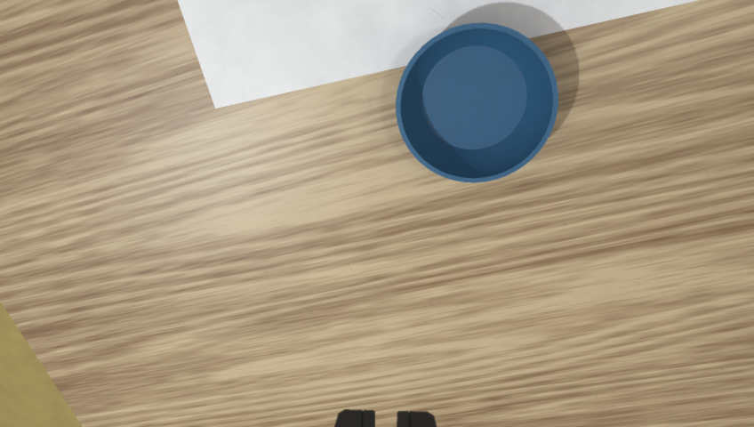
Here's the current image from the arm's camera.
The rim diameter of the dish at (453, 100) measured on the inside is 10.6cm.
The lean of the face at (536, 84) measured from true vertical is 34 deg.
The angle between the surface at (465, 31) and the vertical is 23 deg.
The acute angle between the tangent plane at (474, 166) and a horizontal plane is 62 deg.
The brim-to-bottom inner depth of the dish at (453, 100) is 2.7cm.
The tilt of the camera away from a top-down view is 25 deg.
